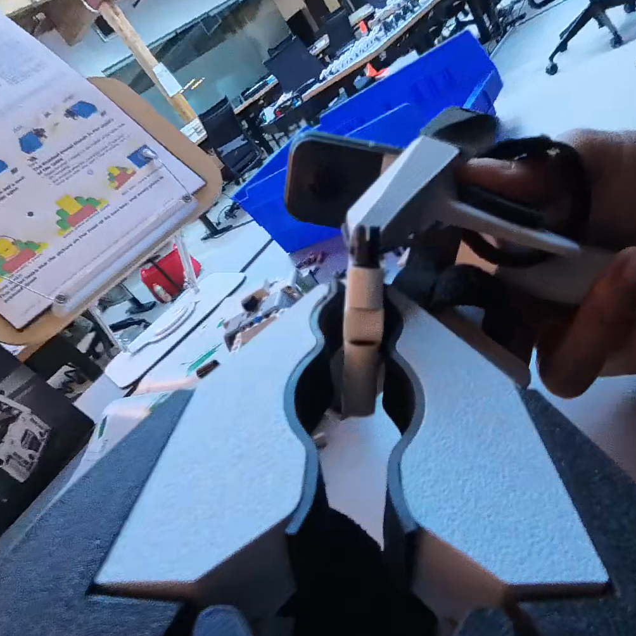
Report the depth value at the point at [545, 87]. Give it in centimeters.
Around 61.1 cm.
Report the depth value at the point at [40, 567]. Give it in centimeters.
Around 6.7 cm.
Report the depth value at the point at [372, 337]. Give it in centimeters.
Around 11.1 cm.
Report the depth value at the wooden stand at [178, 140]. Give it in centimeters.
Around 71.1 cm.
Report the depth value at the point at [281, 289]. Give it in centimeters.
Around 40.9 cm.
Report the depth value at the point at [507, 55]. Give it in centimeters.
Around 415.8 cm.
